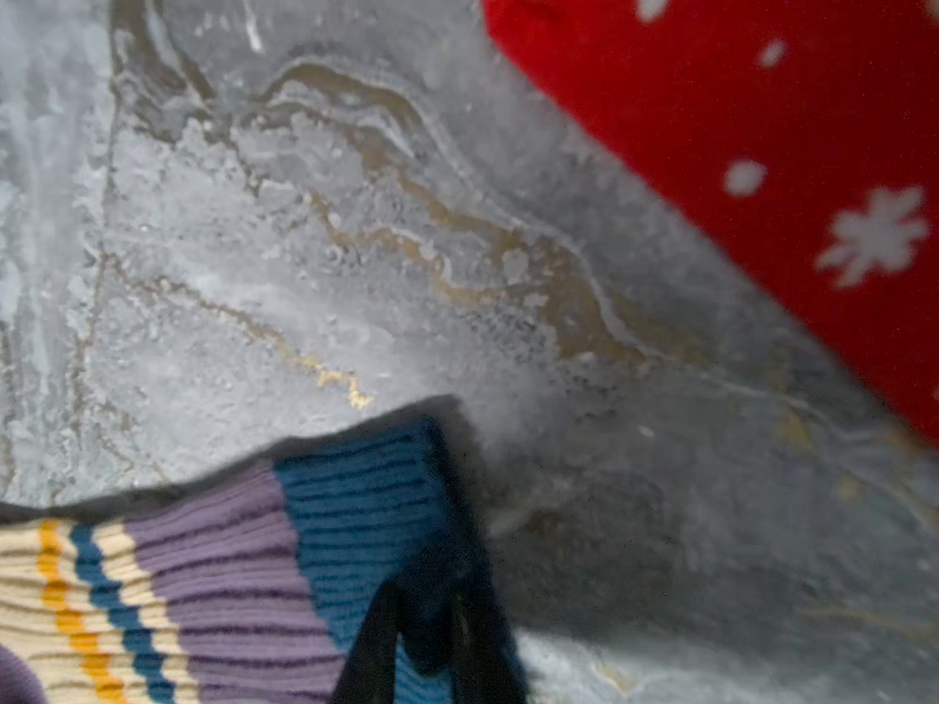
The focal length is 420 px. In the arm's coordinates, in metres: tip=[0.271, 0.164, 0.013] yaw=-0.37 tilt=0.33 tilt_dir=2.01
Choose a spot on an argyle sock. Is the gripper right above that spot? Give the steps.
Argyle sock: pixel (200, 607)
Spot straight below the gripper: (433, 613)
Gap right in the image ≈ -0.068 m
Gap up in the image ≈ -0.016 m
Image right, in the arm's axes = (cos(yaw), sin(yaw)) = (cos(-0.37), sin(-0.37)) = (0.932, -0.362)
Image up, in the arm's axes = (-sin(yaw), cos(yaw)) = (0.362, 0.932)
Move = gap right × image right + gap up × image up = -0.068 × (0.932, -0.362) + (-0.016) × (0.362, 0.932) = (-0.069, 0.010) m
Goal = tip + move = (0.271, 0.164) + (-0.069, 0.010) = (0.202, 0.174) m
Distance to move = √((-0.069)² + 0.010²) = 0.070 m
Lined up (within 0.02 m)? 0.070 ≥ 0.02, so no
